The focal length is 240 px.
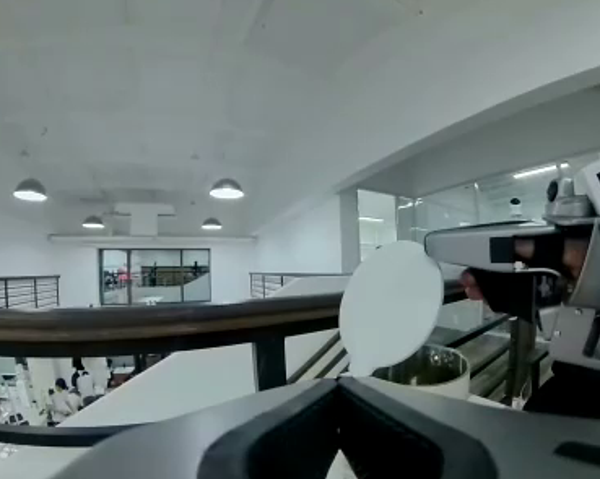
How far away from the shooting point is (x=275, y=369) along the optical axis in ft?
1.477

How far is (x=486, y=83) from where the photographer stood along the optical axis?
131.7cm

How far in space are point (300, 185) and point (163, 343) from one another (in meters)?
3.686

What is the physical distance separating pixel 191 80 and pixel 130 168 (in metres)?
2.628

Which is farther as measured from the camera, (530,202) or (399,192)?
(399,192)

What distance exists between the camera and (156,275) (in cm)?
596.7

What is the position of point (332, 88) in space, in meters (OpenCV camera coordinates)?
(0.399, -2.066, 3.050)

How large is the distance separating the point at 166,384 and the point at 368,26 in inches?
149.62

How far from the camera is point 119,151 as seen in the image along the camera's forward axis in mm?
3992

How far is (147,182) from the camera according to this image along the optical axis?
502.3 centimetres

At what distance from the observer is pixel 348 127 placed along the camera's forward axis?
2768 mm

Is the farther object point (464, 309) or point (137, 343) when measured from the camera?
point (464, 309)

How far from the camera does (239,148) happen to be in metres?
4.476

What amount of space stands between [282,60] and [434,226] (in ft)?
11.884

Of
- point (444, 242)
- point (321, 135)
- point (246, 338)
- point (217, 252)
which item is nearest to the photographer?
point (444, 242)

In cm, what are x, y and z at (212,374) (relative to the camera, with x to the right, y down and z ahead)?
(-64.0, 94.1, 156.8)

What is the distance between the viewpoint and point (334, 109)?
302.2cm

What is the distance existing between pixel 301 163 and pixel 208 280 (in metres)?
4.212

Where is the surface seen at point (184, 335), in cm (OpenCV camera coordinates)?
(-19.6, 15.7, 38.0)

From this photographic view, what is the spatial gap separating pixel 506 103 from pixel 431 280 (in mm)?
1932

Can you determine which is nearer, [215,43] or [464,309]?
[215,43]

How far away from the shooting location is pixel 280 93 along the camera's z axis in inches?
129.23

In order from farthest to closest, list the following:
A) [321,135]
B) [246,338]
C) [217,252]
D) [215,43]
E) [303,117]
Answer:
[217,252] > [303,117] > [321,135] > [215,43] > [246,338]
